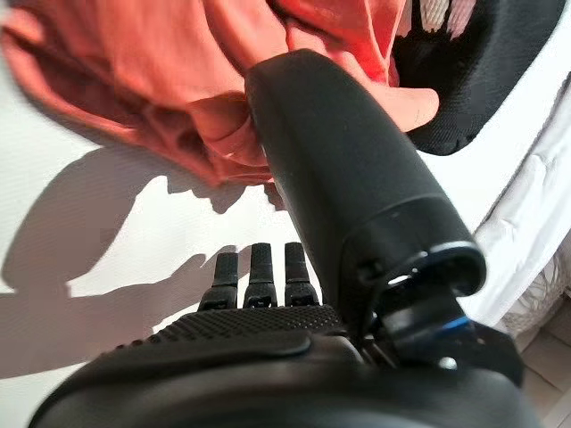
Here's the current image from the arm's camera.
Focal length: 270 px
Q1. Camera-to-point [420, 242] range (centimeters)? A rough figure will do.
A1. roughly 5 cm

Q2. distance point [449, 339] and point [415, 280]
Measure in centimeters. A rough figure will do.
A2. roughly 1 cm

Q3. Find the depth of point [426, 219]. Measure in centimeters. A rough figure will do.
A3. roughly 5 cm

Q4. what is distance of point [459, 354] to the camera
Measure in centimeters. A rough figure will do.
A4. roughly 5 cm

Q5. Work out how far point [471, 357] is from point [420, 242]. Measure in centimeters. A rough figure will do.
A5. roughly 2 cm

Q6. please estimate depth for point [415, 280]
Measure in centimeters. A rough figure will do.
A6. roughly 5 cm

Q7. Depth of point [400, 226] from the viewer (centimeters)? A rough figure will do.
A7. roughly 5 cm

